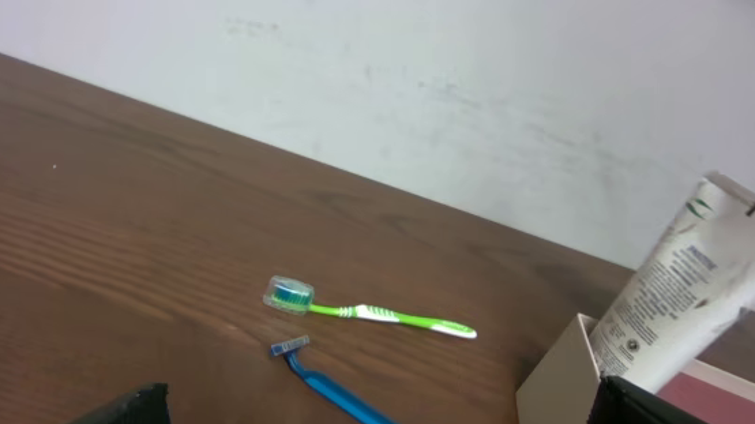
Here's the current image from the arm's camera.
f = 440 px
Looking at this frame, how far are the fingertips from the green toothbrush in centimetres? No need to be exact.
~26 centimeters
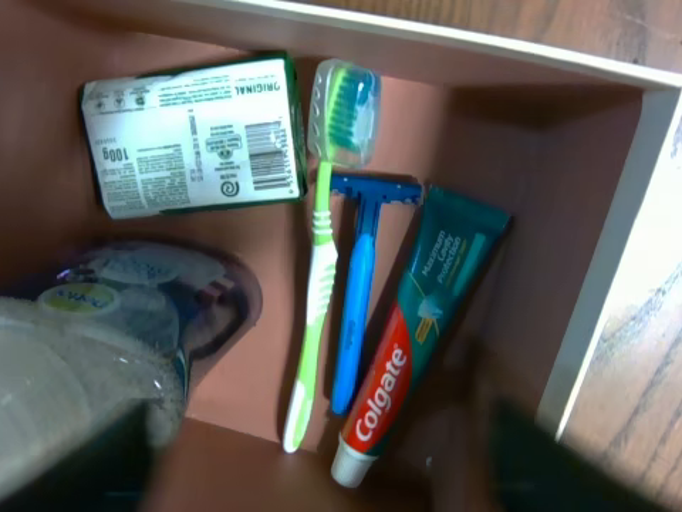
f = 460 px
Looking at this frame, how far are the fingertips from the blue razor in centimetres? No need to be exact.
~12 centimeters
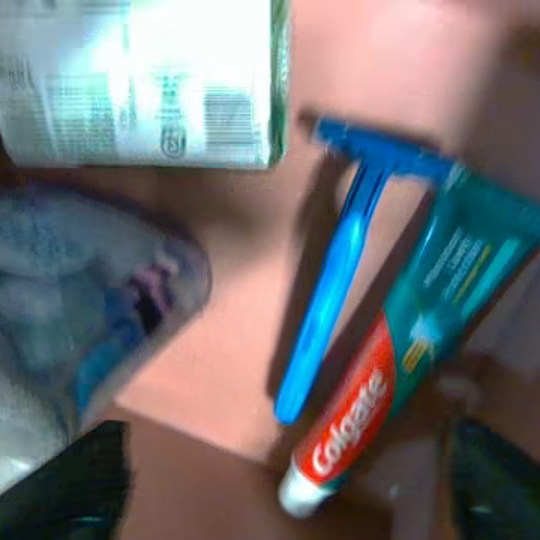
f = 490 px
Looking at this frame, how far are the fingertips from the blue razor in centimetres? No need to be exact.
~9 centimeters
